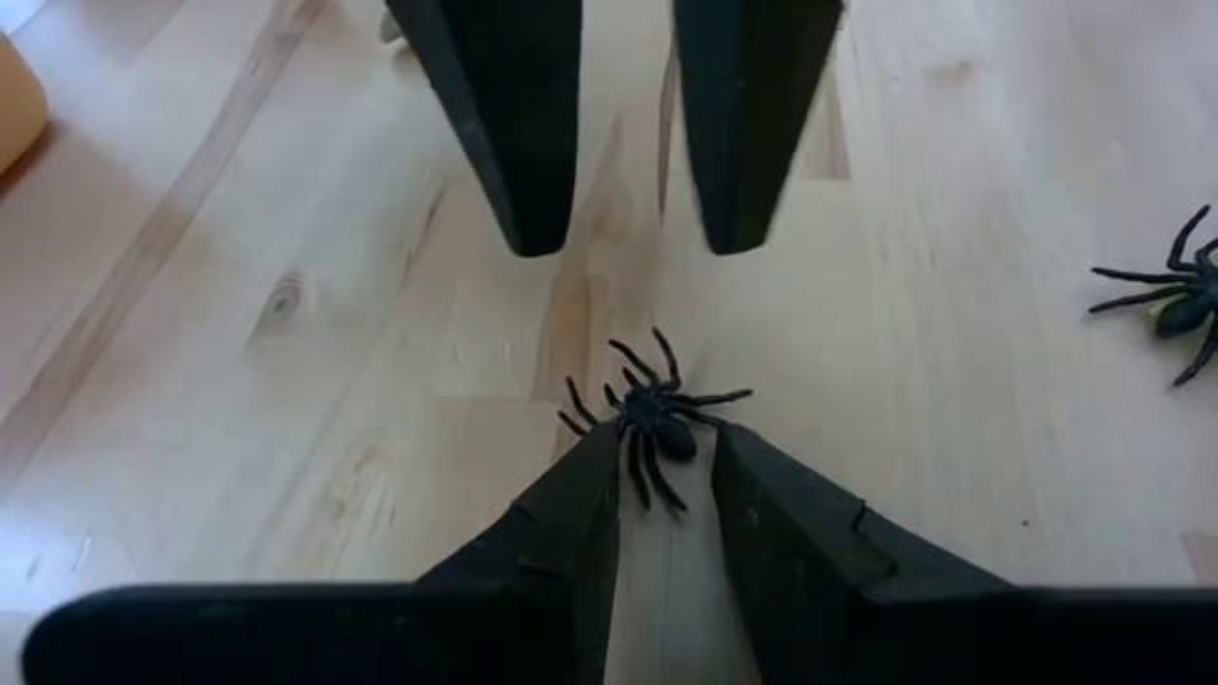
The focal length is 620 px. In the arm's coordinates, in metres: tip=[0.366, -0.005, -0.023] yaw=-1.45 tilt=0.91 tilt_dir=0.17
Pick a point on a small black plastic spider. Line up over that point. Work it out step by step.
Small black plastic spider: at (653, 411)
Going straight down, the gripper lands at: (671, 455)
Offset right in the image ≈ -0.003 m
Offset up in the image ≈ 0.008 m
Image right, in the arm's axes = (cos(yaw), sin(yaw)) = (cos(-1.45), sin(-1.45)) = (0.121, -0.993)
Image up, in the arm's axes = (-sin(yaw), cos(yaw)) = (0.993, 0.121)
Move = offset right × image right + offset up × image up = -0.003 × (0.121, -0.993) + 0.008 × (0.993, 0.121) = (0.008, 0.004) m
Target = tip + move = (0.366, -0.005) + (0.008, 0.004) = (0.374, -0.001) m
Length of the move = √(0.008² + 0.004²) = 0.009 m
Already lined up (within 0.02 m)? 0.009 < 0.02, so yes
